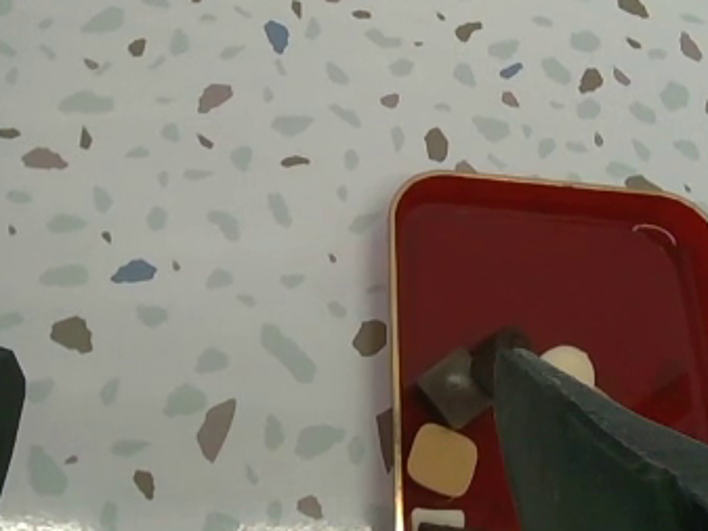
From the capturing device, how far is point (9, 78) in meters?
0.390

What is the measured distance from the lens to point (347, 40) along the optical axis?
17.35 inches

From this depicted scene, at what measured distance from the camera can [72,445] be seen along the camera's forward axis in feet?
1.077

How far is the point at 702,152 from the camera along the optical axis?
0.457 metres

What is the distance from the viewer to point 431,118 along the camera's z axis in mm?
430

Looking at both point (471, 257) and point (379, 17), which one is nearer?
point (471, 257)

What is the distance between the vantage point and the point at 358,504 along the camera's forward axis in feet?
1.124

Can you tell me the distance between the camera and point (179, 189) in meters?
0.384

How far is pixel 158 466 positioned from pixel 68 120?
173 mm

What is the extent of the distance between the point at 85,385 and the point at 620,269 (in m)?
0.261

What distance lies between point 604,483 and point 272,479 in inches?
10.01

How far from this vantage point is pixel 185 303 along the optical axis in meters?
0.362

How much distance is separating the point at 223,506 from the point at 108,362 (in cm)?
7.8

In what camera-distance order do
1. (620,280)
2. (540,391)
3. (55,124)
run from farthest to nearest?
(620,280) > (55,124) > (540,391)

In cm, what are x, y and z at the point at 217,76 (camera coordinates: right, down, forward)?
(-7.1, -9.8, 41.5)

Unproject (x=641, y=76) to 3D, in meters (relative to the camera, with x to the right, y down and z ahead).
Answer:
(0.163, -0.108, 0.470)

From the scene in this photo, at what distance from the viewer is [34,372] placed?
0.336 m

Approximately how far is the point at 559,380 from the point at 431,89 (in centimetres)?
33.5

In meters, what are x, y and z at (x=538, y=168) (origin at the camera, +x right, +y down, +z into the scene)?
(0.095, -0.051, 0.431)

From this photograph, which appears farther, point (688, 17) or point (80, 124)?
point (688, 17)

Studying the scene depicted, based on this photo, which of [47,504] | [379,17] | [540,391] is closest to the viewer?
[540,391]

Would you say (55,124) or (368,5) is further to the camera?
(368,5)

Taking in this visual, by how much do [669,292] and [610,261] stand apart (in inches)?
1.28
